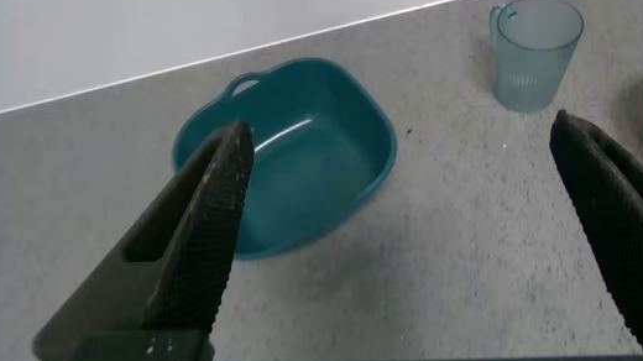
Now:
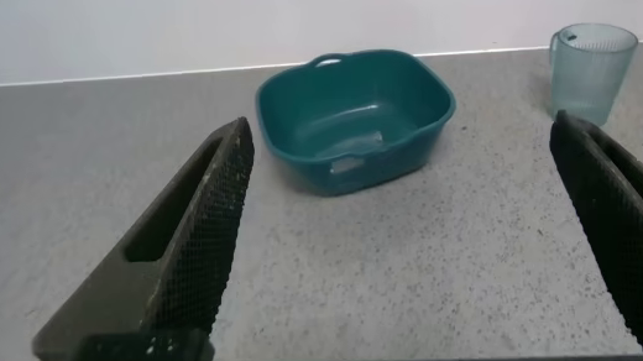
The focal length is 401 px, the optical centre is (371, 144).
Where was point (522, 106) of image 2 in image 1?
[466, 89]
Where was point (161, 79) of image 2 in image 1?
[56, 109]
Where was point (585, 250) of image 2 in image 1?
[543, 275]
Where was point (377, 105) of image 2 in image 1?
[312, 119]
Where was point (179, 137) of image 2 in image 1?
[103, 196]
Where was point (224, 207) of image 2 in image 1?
on the gripper
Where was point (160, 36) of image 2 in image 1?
[32, 61]
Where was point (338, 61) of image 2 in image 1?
[256, 82]
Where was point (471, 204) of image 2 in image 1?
[429, 236]
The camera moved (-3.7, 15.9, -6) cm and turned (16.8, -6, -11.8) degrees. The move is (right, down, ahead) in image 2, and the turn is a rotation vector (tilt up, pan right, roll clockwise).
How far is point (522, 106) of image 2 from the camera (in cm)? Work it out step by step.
Match in image 1: (466, 89)
Lens distortion: small
With the camera's turn undone = (466, 89) rotated by (-16.8, 6, 11.8) degrees = (510, 233)
Shift in y = 233 − 106 = 127 px
Pixels from centre = 233 − 144 = 89 px
Depth = (focal length × move down − pixels from centre × move ahead) / shift = (401 × 15.9 − 89 × (-6)) / 127 = (6375.9 − (-534)) / 127 = 6909.9 / 127 = 54.4 cm
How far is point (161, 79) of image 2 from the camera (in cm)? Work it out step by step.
Match in image 1: (56, 109)
Lens distortion: small
With the camera's turn undone = (56, 109) rotated by (-16.8, 6, 11.8) degrees = (121, 170)
Shift in y = 170 − 79 = 91 px
Pixels from centre = 170 − 144 = 26 px
Depth = (focal length × move down − pixels from centre × move ahead) / shift = (401 × 15.9 − 26 × (-6)) / 91 = (6375.9 − (-156)) / 91 = 6531.9 / 91 = 71.8 cm
